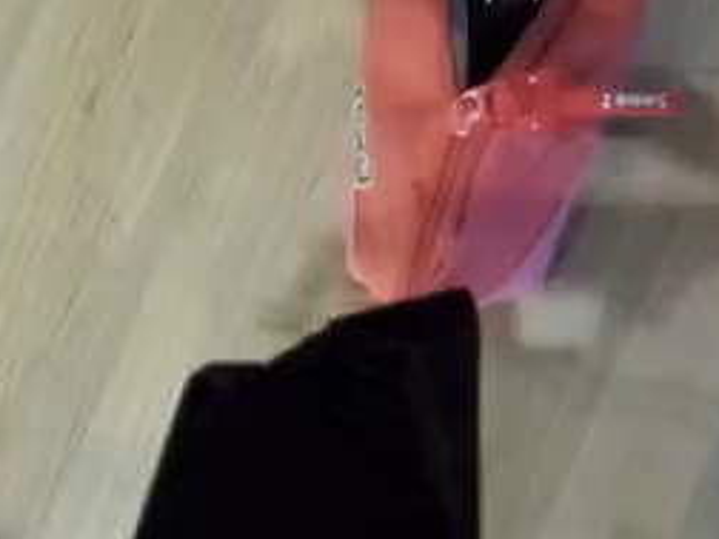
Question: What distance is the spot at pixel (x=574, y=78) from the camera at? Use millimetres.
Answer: Approximately 335 mm.

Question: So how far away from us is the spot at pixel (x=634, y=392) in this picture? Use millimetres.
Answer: That's 392 mm.

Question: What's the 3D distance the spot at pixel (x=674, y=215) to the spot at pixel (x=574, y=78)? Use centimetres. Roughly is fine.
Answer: Around 9 cm.

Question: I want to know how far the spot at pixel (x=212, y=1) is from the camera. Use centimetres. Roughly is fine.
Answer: Somewhere near 43 cm.

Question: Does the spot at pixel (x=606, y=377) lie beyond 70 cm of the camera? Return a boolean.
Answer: False

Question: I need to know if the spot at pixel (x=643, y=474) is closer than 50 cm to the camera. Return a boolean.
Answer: True

